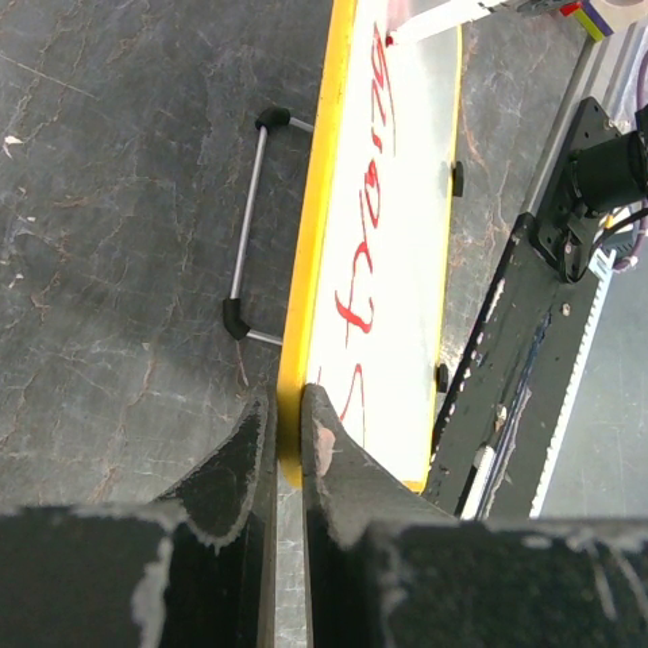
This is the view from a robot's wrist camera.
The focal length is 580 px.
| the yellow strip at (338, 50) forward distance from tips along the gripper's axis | 8.3 centimeters. |
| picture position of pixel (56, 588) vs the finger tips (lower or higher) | Lower. |
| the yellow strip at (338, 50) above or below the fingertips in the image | Above. |
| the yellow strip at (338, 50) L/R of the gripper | Right. |
